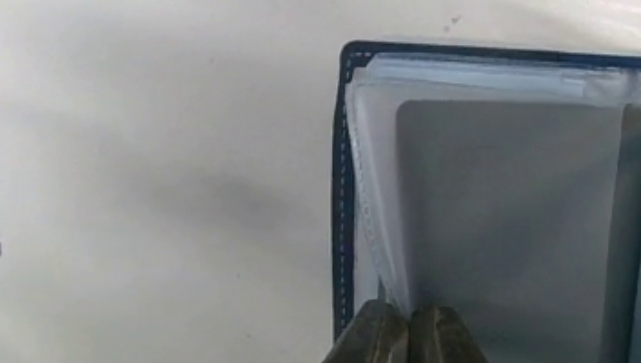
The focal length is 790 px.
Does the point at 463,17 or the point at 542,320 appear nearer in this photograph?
the point at 542,320

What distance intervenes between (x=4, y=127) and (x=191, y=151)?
99 millimetres

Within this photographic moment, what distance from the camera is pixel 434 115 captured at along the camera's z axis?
140 mm

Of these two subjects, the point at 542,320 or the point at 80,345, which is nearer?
the point at 542,320

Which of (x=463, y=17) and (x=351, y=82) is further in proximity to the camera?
(x=351, y=82)

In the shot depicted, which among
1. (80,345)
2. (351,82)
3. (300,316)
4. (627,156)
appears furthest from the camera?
(80,345)

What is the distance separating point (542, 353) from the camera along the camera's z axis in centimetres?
14.9

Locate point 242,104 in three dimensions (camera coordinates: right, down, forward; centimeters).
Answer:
(-2.1, -2.1, 22.5)

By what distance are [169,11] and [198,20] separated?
0.012 m

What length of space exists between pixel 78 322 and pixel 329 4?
16.2 centimetres

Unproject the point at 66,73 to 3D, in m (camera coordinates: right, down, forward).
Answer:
(-0.083, -0.035, 0.274)

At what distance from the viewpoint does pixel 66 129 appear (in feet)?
0.916

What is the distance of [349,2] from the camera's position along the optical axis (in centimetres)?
19.6

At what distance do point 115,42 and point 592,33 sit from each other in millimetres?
154

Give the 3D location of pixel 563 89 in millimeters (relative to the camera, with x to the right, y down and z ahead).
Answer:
(51, -19, 161)

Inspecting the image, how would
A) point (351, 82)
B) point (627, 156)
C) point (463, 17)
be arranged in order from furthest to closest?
point (351, 82)
point (463, 17)
point (627, 156)

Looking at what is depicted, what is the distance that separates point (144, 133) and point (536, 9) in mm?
136

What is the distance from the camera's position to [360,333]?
120 millimetres

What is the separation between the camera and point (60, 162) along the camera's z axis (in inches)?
11.21

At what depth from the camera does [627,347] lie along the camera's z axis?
152mm

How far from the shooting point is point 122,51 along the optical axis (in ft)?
0.833

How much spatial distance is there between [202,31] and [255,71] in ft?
0.073

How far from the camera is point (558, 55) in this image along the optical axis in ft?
0.537
